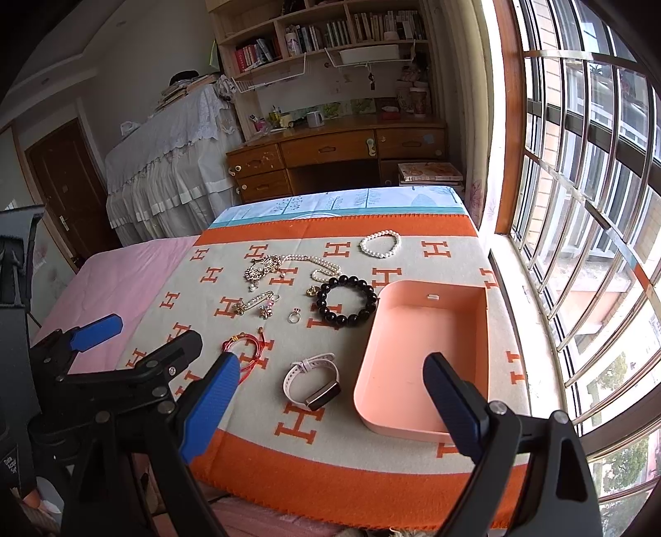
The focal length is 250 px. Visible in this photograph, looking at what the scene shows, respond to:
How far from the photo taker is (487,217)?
732 mm

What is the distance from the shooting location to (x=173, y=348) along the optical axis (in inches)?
4.76

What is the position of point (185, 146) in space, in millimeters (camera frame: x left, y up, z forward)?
(912, 866, 1218)

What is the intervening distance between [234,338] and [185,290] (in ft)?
0.71

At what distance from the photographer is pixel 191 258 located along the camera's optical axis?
560mm

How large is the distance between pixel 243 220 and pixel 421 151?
0.90 meters

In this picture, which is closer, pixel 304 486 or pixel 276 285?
pixel 304 486

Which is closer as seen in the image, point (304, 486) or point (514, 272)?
point (304, 486)

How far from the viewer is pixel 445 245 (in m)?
0.41

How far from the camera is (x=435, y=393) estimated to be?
0.310 ft

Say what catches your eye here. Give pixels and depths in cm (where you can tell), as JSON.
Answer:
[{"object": "pink tray", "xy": [479, 330], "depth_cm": 25.9}, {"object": "white watch band", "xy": [312, 380]}]

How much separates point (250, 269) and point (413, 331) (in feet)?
1.04

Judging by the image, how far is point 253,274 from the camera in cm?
45.2

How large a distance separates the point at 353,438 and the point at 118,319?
258 mm

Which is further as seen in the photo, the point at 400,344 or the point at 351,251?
the point at 351,251

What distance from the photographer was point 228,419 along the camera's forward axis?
10.34 inches

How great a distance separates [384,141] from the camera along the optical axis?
104.6cm

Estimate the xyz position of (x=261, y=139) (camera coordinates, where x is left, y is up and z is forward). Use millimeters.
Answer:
(411, 853, 1269)
